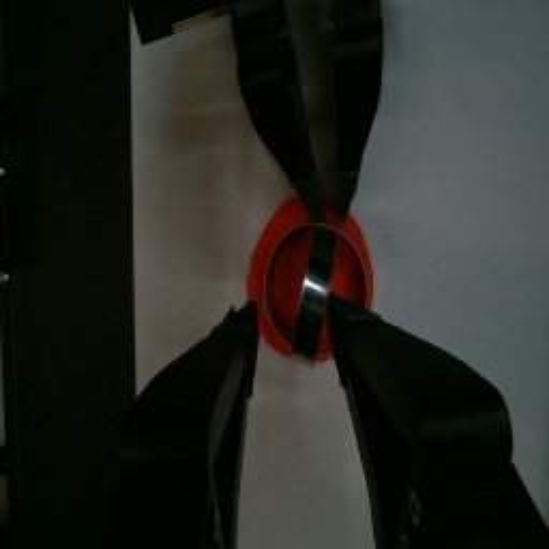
Prompt: How far does the camera sit from the point at (275, 363)?
Response: Approx. 23 centimeters.

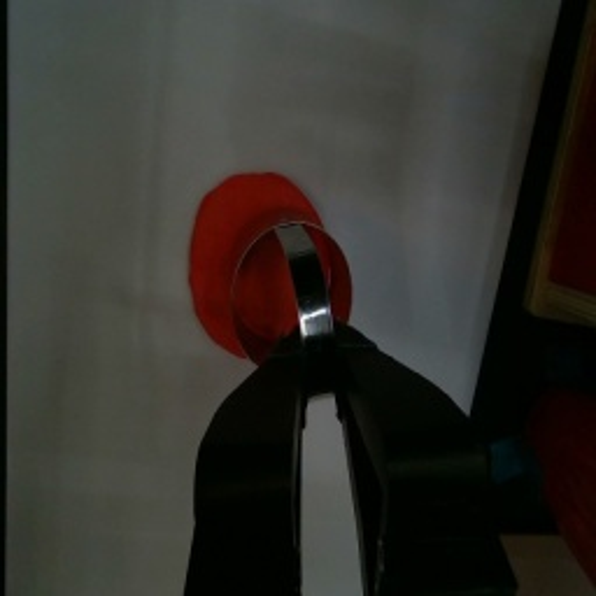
Prompt: How far does the camera sit from the point at (112, 364)?
Response: Approx. 21 centimeters.

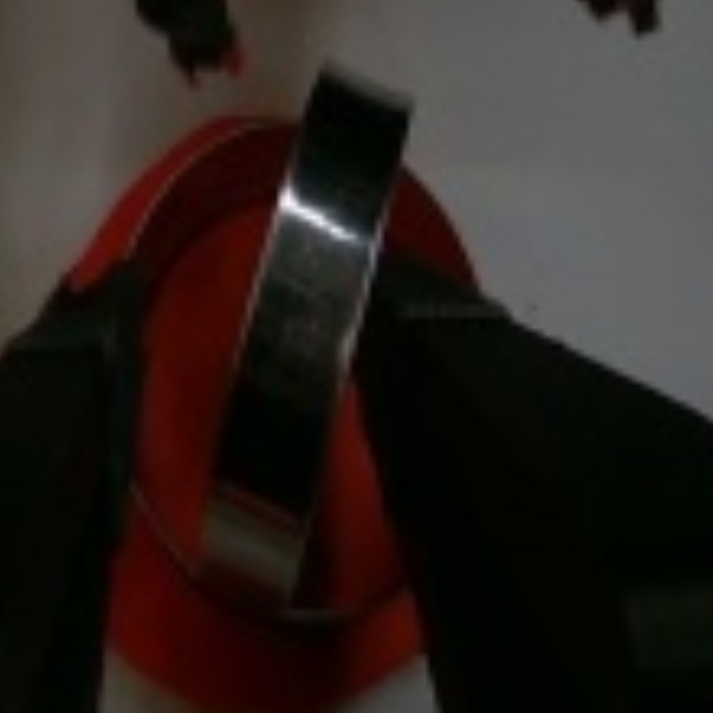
Prompt: How far does the camera sit from the point at (9, 236)?
Response: Approx. 19 centimeters.

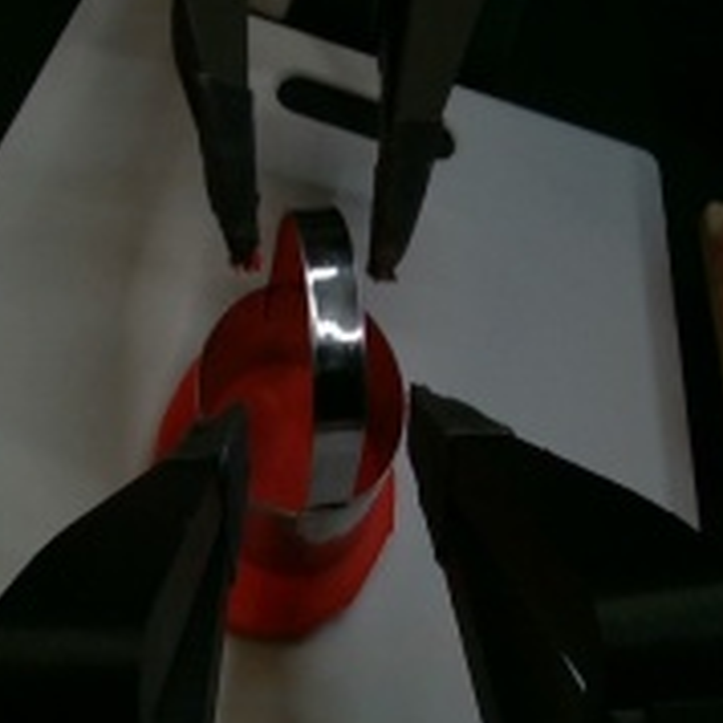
Prompt: How far does the camera sit from the point at (599, 428)?
Response: Approx. 25 centimeters.

